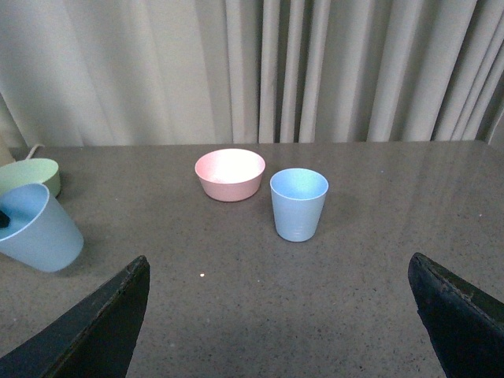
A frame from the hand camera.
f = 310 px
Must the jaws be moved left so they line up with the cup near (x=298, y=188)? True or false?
false
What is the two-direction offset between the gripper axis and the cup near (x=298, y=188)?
5.7 cm to the right, 15.4 cm down
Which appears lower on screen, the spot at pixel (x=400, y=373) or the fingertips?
the spot at pixel (x=400, y=373)
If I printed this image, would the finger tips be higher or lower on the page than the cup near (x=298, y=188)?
lower
